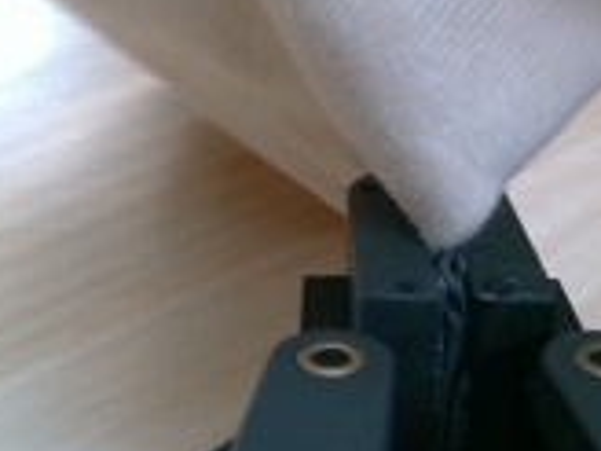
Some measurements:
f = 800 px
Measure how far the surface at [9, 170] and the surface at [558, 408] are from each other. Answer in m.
0.123m.

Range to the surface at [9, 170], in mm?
158mm.

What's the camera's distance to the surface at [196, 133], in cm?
17.1cm.

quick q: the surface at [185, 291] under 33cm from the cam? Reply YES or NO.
YES.

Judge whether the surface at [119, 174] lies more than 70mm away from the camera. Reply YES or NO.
YES.

